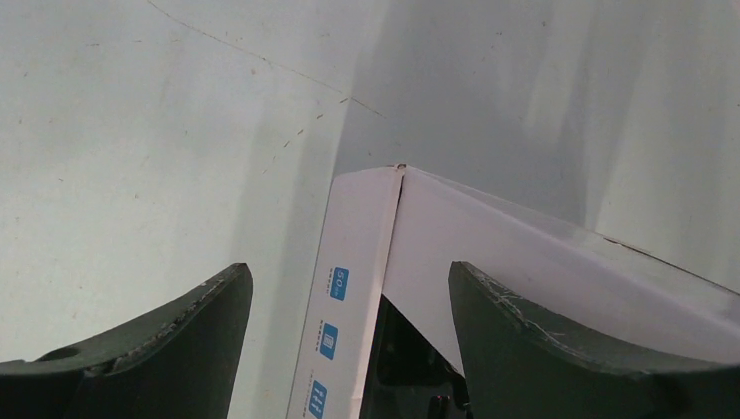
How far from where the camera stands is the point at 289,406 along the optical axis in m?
0.23

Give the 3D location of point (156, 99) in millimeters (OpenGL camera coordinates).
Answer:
(-99, 51, -195)

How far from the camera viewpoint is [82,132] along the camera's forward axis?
17.8 centimetres

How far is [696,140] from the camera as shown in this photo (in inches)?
21.27

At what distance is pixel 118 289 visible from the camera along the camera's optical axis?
18.5 cm

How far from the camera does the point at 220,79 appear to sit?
0.21 metres

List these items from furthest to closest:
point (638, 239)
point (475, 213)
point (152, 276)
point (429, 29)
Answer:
point (638, 239), point (429, 29), point (152, 276), point (475, 213)

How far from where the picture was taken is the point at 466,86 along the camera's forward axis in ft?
1.02

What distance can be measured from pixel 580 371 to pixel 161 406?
7.3 centimetres

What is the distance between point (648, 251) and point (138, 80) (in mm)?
501

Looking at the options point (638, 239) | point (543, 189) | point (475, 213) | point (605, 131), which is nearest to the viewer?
point (475, 213)

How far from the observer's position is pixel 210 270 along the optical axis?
209mm

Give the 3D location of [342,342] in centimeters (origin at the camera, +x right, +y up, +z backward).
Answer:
(-1.3, -6.3, -20.2)

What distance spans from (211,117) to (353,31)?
103mm

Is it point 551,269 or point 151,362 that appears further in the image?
point 551,269

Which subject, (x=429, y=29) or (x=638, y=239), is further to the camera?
(x=638, y=239)

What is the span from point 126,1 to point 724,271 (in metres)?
0.74

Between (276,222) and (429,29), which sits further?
(429,29)

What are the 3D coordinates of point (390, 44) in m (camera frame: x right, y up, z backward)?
(0.012, 0.103, -0.273)

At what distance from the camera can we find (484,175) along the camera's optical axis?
1.055 ft

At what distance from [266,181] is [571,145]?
0.28 m

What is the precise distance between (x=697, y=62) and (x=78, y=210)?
2.179 feet

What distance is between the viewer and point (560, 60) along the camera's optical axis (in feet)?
1.24
